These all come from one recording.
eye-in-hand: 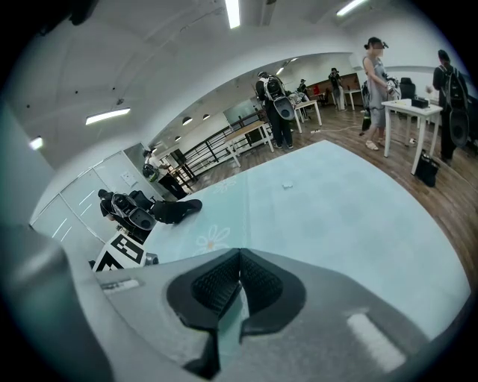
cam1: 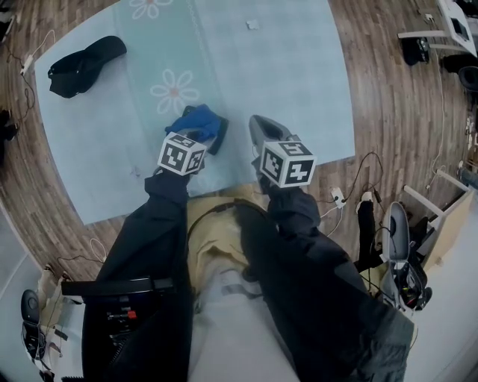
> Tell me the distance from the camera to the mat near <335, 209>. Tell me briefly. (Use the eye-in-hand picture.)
Depth: 0.23 meters.
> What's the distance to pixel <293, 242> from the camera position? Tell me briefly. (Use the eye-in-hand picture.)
Maybe 0.23 meters.
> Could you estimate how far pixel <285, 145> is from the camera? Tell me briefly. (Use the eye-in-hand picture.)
Estimated at 2.52 meters.
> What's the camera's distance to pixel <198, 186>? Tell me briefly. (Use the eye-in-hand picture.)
Roughly 3.21 meters.
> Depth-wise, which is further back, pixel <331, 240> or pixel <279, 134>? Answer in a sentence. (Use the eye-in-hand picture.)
The more distant is pixel <279, 134>.
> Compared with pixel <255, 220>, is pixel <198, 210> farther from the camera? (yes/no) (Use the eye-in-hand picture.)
yes
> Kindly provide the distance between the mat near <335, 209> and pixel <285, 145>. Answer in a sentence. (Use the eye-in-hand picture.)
My estimate is 2.72 meters.
